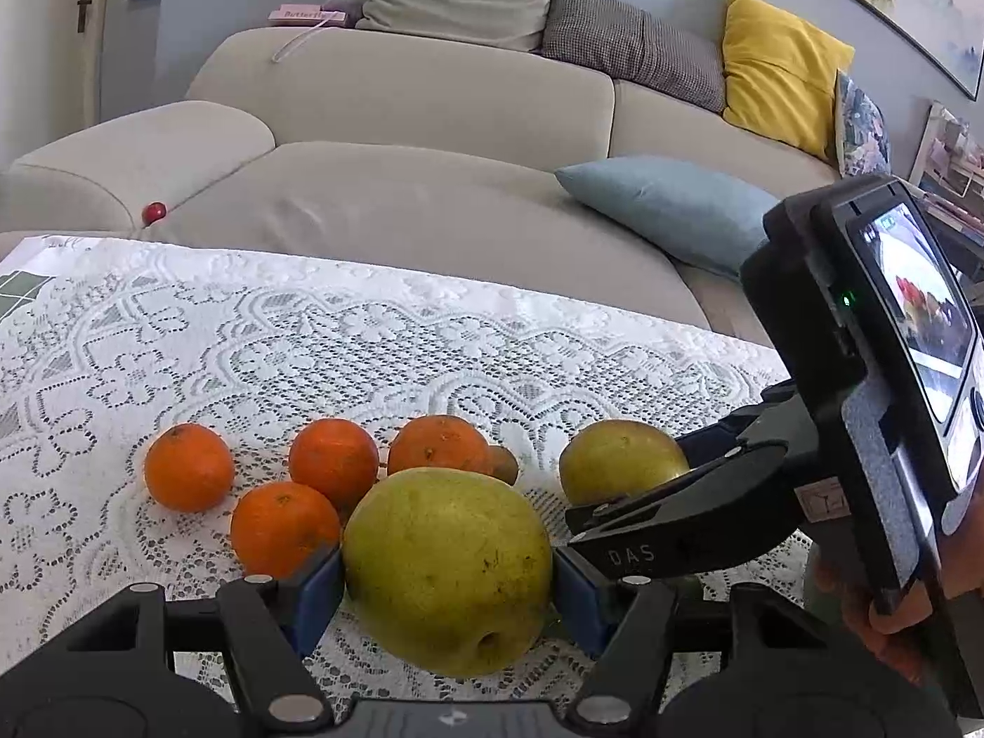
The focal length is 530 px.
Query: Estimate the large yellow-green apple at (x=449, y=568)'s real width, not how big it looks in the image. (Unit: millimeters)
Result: 53 mm.
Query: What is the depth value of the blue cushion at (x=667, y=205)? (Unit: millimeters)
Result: 647 mm.
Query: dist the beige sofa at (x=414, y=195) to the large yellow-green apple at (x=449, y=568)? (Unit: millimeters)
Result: 632 mm.
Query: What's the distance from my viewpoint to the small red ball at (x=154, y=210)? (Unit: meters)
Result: 0.570 m.
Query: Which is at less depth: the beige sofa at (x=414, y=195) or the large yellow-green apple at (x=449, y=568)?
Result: The large yellow-green apple.
